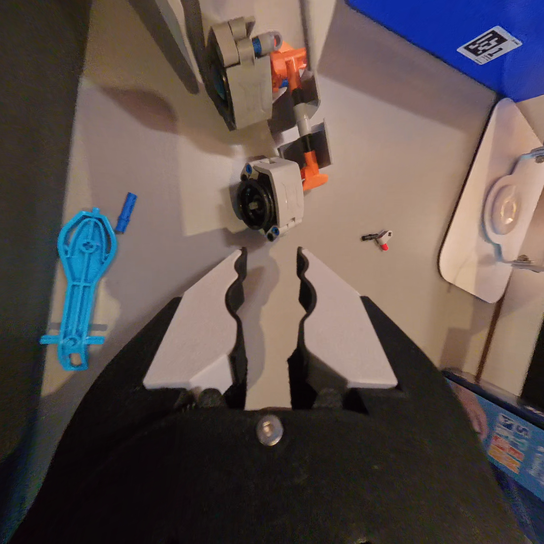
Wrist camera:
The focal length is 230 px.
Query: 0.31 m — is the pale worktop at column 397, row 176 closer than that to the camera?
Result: Yes
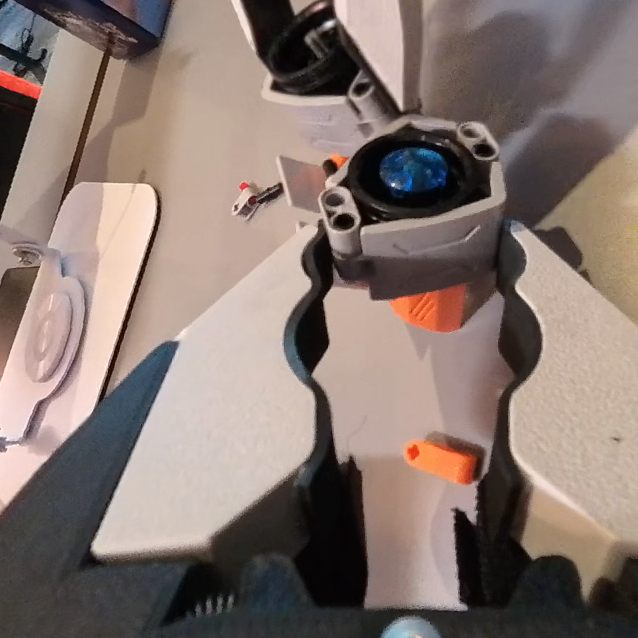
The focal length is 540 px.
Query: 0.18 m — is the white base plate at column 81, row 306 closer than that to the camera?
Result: No
